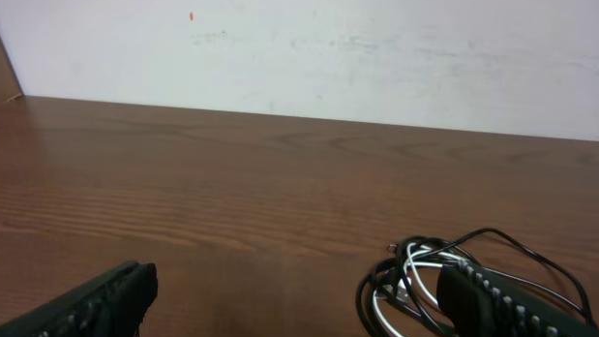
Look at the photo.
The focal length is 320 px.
### camera to the pale wall at (374, 51) distance pls
In mm, please. Reply in plain English.
The z-distance from the camera to the pale wall at (374, 51) is 519 millimetres.

### closest to cam between the surface at (318, 231) and the surface at (23, 71)? Reply in plain English.
Weighing the surface at (318, 231) against the surface at (23, 71) for camera distance, the nearer is the surface at (318, 231).

### Which is the more distant of the surface at (222, 156) and the surface at (322, 64)? Reply in plain English.
Looking at the surface at (222, 156) and the surface at (322, 64), the one further back is the surface at (322, 64).

### Give me the depth of the surface at (23, 65). In mm, please. Reply in plain English.
The surface at (23, 65) is at a depth of 541 millimetres.

